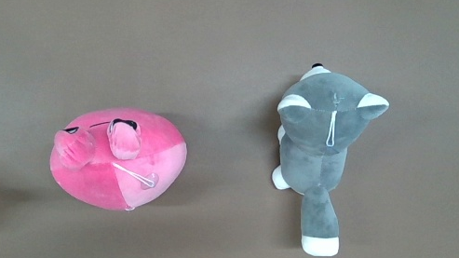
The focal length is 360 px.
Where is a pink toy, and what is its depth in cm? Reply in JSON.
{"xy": [116, 157], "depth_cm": 44.0}
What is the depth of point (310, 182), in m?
0.53
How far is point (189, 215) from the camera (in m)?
0.61
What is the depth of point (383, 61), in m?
0.60
